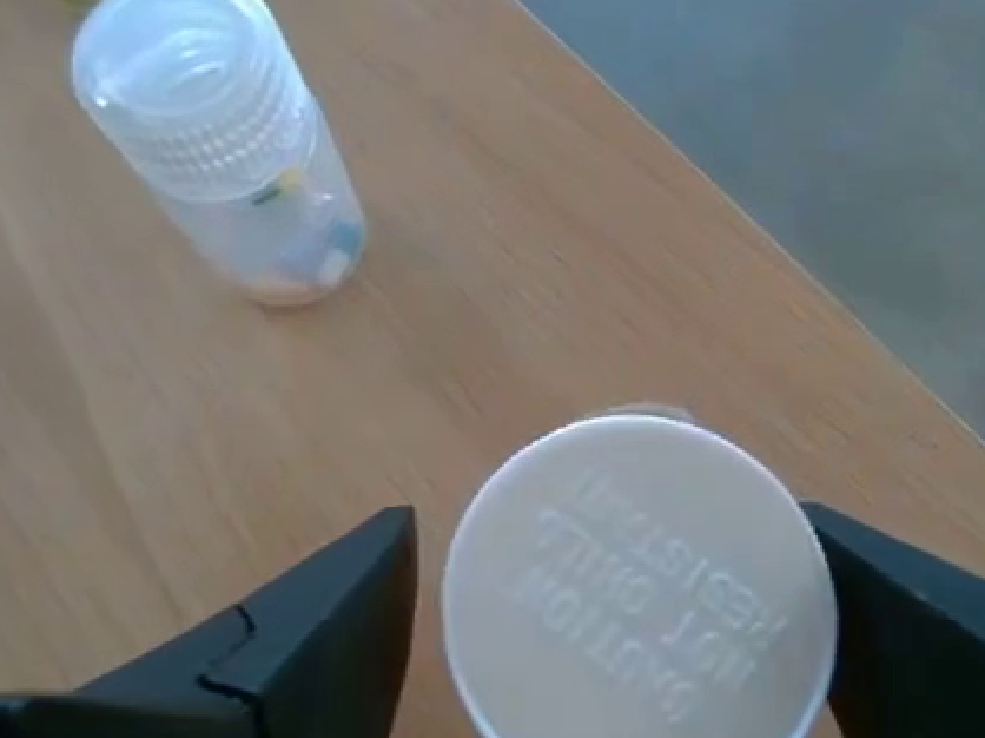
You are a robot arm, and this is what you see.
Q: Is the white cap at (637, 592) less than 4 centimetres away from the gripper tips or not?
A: yep
